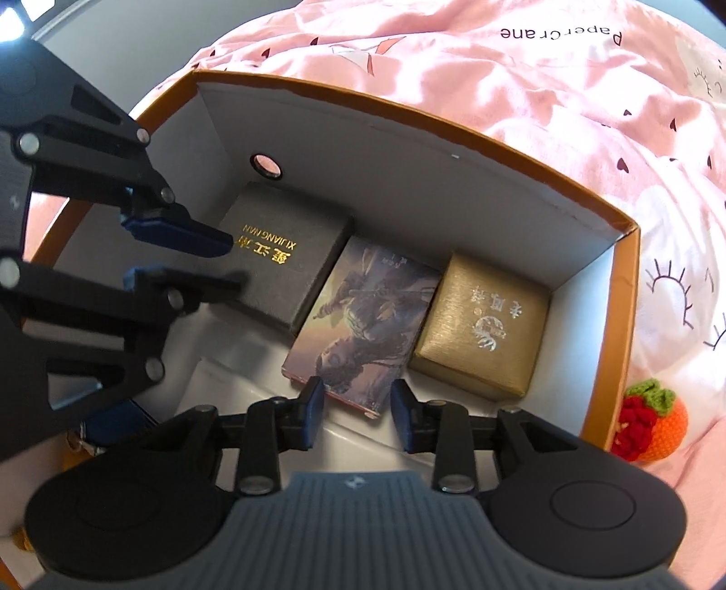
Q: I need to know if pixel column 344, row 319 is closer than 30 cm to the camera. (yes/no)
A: yes
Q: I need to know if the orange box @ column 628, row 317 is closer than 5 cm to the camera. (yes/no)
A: no
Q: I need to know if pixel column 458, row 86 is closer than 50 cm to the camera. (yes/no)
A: yes
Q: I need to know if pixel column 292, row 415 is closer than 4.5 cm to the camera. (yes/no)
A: no
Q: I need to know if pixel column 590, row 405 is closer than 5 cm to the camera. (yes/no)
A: no
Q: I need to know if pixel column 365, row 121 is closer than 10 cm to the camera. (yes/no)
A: no
